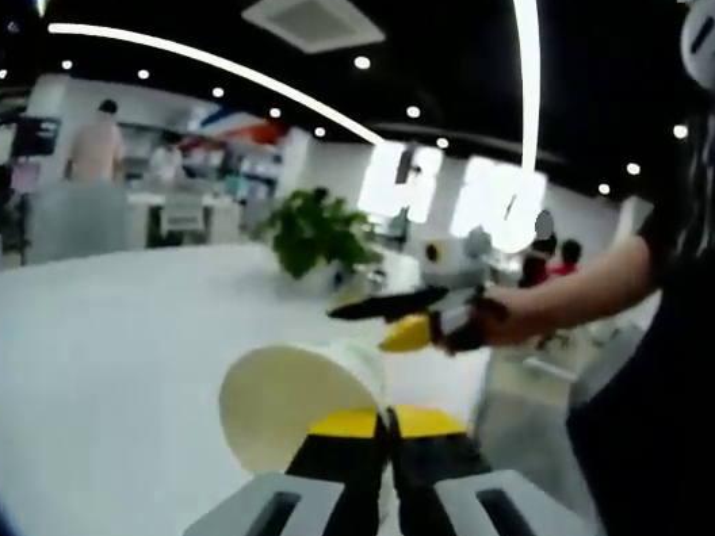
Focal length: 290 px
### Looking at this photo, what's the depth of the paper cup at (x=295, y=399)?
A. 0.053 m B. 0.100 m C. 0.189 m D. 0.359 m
B.

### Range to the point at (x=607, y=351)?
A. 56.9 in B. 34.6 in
B.

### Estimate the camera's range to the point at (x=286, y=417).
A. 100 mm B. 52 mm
A.

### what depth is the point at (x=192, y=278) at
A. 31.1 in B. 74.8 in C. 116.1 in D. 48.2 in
A.

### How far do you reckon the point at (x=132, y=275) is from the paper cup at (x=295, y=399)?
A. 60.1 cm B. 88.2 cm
B.

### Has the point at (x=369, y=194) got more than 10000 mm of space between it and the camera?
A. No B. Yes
A.

